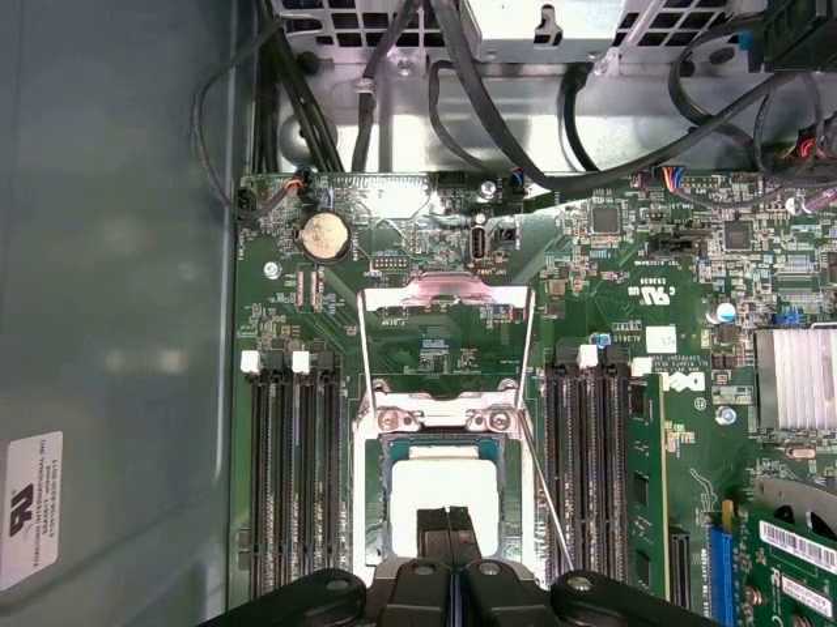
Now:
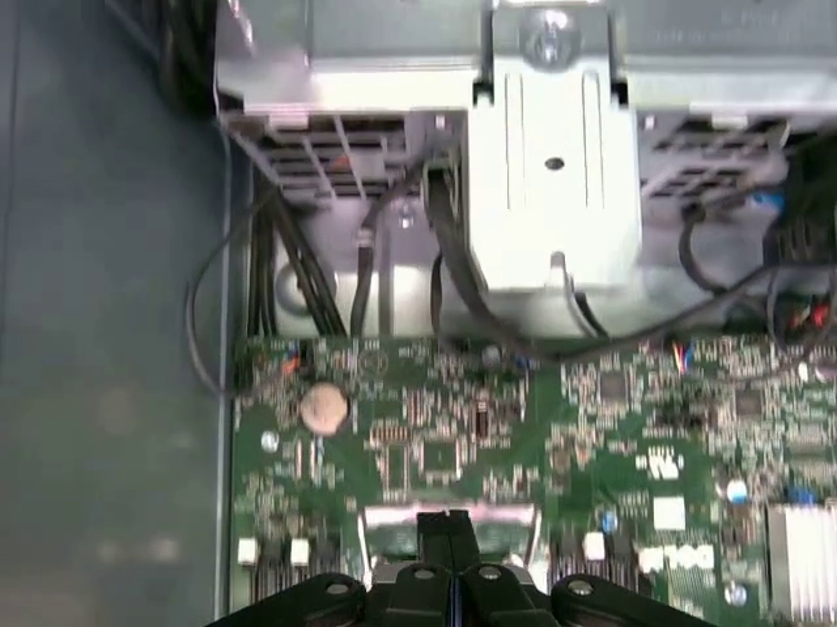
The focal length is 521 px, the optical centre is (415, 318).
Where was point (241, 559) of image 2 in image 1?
[244, 372]
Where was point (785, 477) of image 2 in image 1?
[773, 305]
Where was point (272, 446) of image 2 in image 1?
[275, 274]
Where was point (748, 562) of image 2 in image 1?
[738, 385]
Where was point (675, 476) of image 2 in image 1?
[666, 303]
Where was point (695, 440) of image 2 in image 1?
[685, 270]
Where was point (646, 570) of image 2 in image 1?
[638, 374]
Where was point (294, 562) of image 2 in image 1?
[296, 372]
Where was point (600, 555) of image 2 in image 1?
[594, 363]
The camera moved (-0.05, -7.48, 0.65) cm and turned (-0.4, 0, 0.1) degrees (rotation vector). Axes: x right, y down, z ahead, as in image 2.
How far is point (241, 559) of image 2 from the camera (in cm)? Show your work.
Same point in image 1: (244, 372)
Lens distortion: small
Without the rotation = (244, 372) rotated by (0.4, 0, -0.1) degrees = (244, 369)
Shift in y = 369 − 559 = -190 px
Pixels from centre = 369 − 318 = 51 px
Depth = (focal length × move down − pixels from centre × move ahead) ÷ shift = (521 × (-7.48) − 51 × 0.65) ÷ (-190) = (-3897.08 − 33.15) ÷ (-190) = -3930.23 ÷ (-190) = 20.7 cm
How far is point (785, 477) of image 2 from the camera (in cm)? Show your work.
Same point in image 1: (773, 305)
Lens distortion: small
Without the rotation = (773, 305) rotated by (0.4, 0, -0.1) degrees = (773, 301)
Shift in y = 301 − 477 = -176 px
Pixels from centre = 301 − 318 = -17 px
Depth = (focal length × move down − pixels from centre × move ahead) ÷ shift = (521 × (-7.48) − (-17) × 0.65) ÷ (-176) = (-3897.08 − (-11.05)) ÷ (-176) = -3886.03 ÷ (-176) = 22.1 cm
